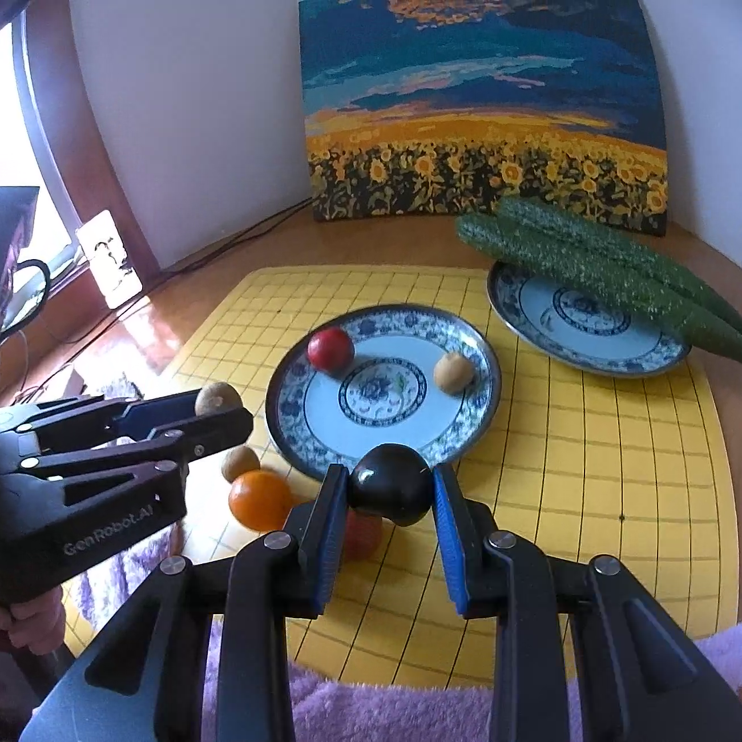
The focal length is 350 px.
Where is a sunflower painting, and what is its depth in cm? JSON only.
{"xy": [483, 143], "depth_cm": 34.9}
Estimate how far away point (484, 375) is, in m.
0.211
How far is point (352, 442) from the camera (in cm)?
20.1
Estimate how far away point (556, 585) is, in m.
0.063
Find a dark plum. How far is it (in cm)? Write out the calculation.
Location: (392, 491)
Edge pixels: (381, 517), (407, 446)
Size in the image = √((407 − 381)² + (517 − 446)²) = 76 px
Physical size ≈ 2.5 cm
Depth = focal length × physical size / size in the image = 350 × 2.5 / 76 = 11.5 cm
